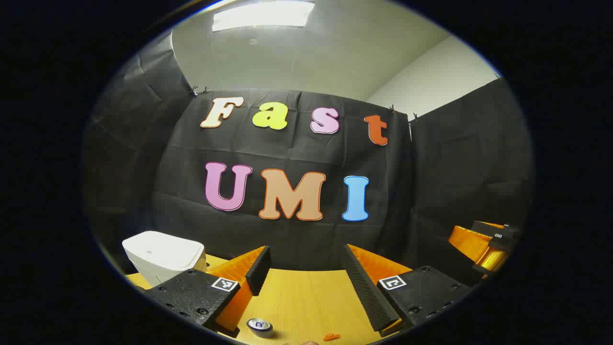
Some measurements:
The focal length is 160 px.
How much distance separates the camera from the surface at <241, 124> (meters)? Roughly 0.83 meters.
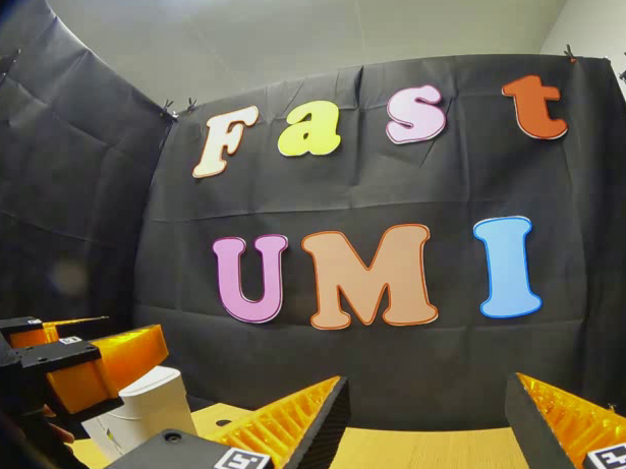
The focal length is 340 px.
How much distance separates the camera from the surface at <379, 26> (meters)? Roughly 2.00 meters.
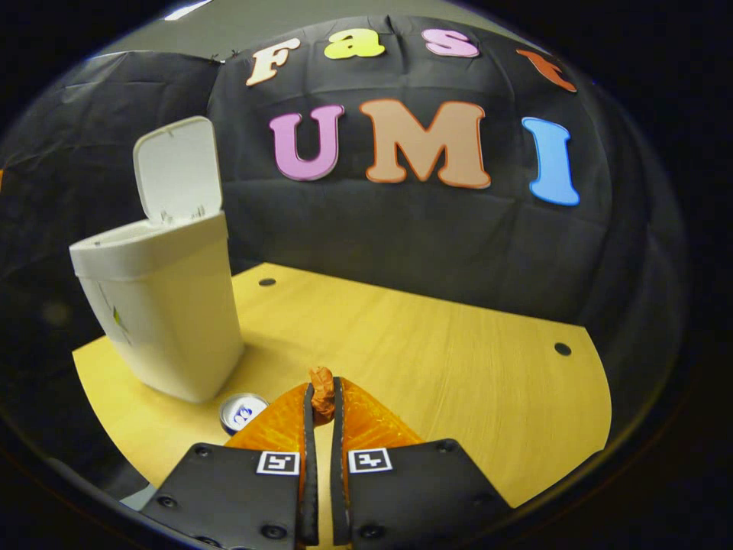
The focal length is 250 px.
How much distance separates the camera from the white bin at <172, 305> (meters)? Roughly 0.20 meters.
